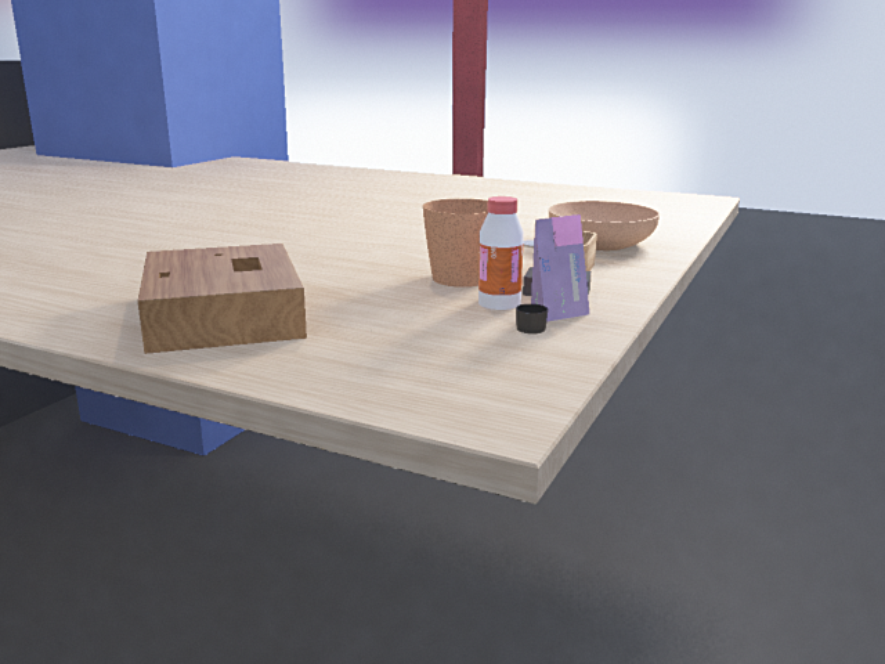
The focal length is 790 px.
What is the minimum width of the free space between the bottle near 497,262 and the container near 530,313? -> 46 mm
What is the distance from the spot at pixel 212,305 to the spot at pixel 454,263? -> 283 mm
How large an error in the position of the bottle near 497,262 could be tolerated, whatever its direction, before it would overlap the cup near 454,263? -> 31 mm
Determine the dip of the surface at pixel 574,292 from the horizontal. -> 74°
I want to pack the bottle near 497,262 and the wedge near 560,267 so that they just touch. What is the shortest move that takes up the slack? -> 23 mm
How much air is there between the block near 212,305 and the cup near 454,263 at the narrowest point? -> 155 mm
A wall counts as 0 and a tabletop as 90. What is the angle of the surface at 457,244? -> 8°
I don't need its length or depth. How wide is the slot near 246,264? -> 27 mm
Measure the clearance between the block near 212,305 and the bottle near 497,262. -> 185 mm
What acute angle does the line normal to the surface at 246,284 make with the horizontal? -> 90°
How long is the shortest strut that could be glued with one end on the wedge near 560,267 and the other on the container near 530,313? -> 12 mm
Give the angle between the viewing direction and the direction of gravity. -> 70°
